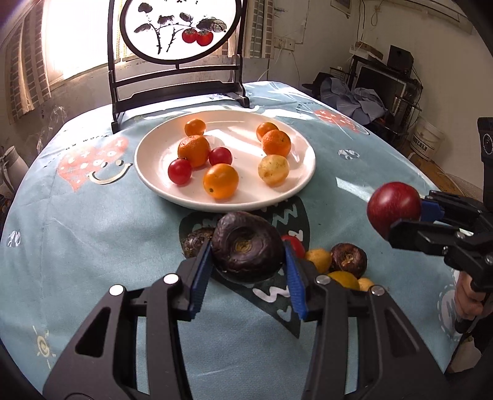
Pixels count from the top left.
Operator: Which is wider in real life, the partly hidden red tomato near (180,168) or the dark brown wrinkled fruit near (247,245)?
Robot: The dark brown wrinkled fruit.
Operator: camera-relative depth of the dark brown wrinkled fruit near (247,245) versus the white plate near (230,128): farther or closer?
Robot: Closer.
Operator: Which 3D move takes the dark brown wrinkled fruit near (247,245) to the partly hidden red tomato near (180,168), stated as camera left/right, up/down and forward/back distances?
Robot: Left: 7.8 centimetres, up: 6.0 centimetres, forward: 10.3 centimetres.
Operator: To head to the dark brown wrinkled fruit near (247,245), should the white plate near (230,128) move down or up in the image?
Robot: Down.
